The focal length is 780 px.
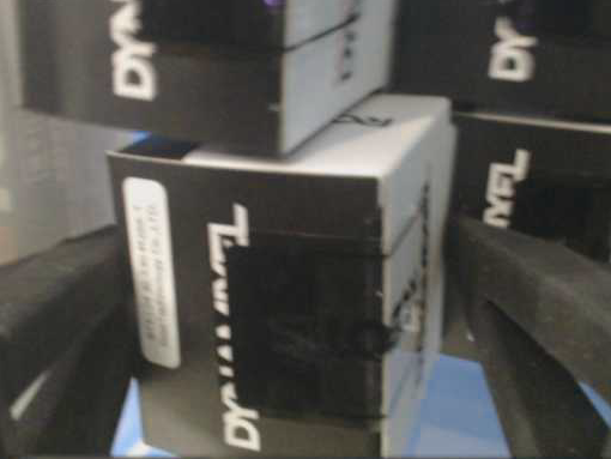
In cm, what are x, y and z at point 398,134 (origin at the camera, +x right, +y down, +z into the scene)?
(1.8, -1.9, 15.4)

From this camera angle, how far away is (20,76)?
0.425 ft

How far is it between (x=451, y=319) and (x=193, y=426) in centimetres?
6.4

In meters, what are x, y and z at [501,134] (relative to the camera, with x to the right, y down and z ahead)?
(0.040, -0.019, 0.160)

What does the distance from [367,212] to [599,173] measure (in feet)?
0.190

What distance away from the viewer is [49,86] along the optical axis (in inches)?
5.00

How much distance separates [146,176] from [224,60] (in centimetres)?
3.7

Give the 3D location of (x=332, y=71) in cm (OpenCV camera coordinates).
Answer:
(0.5, -2.7, 13.1)

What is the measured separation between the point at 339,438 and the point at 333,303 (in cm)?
2.5

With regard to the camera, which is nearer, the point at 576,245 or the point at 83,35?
the point at 83,35

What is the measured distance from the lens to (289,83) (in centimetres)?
11.5

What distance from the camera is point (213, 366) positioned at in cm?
15.4

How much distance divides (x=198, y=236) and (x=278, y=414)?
1.43 inches

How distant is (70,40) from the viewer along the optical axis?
0.400ft

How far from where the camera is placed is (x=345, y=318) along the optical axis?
0.394 ft

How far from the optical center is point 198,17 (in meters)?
0.113

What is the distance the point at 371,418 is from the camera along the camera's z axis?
12.6cm

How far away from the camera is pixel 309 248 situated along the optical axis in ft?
0.429
